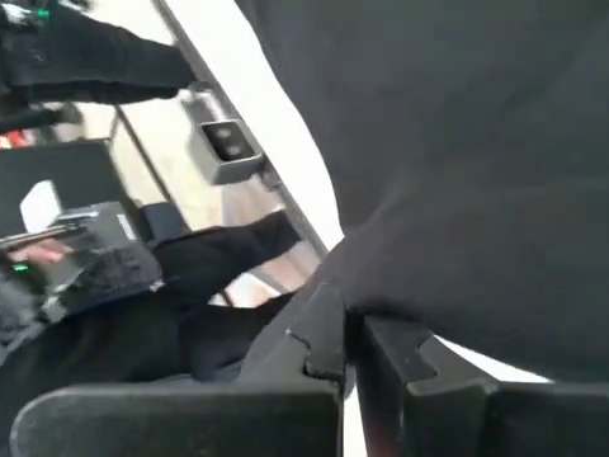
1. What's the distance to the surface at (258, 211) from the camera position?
179.9 cm
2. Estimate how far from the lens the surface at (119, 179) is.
269.5 cm
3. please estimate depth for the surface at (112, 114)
264.1 cm
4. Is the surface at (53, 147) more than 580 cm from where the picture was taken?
Nope
